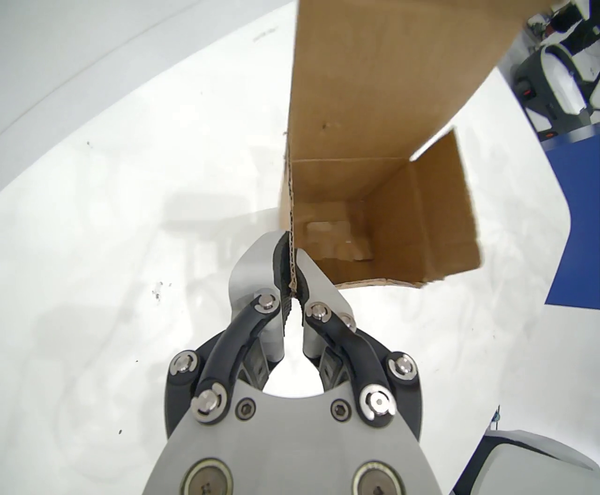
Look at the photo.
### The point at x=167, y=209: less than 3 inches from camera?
No.

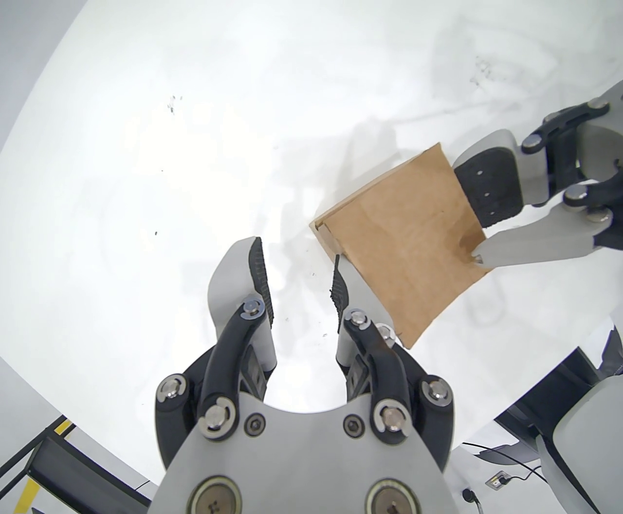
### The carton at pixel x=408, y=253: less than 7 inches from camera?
Yes.

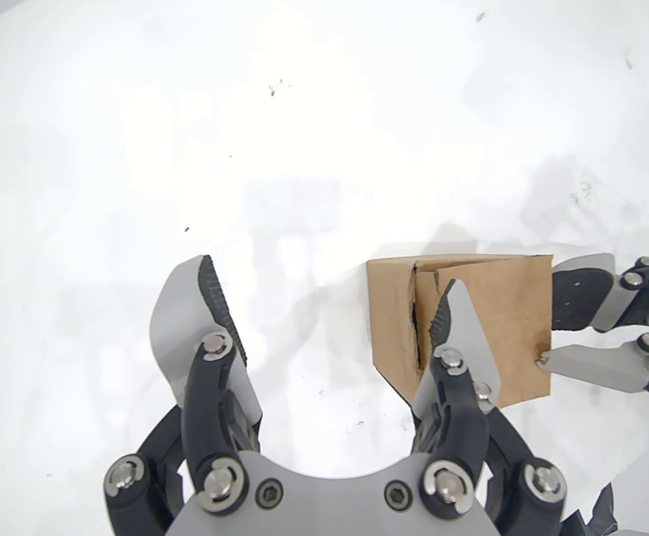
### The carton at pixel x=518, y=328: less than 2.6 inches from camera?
No.

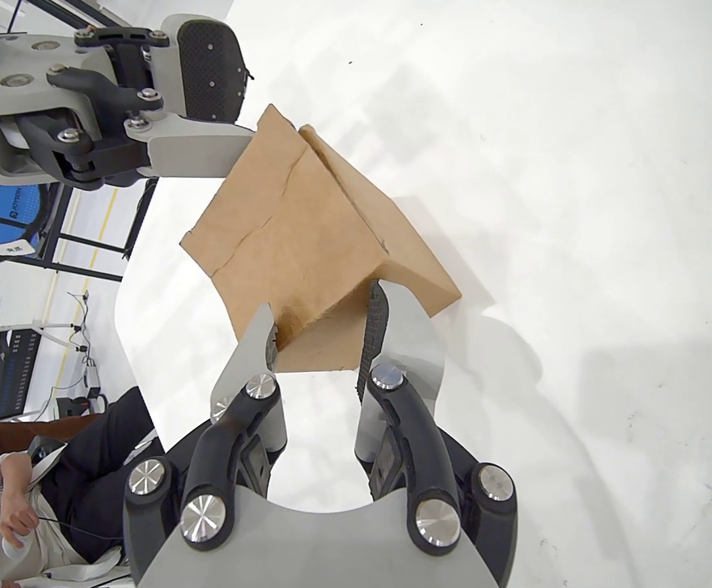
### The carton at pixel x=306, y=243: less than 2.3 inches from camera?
No.

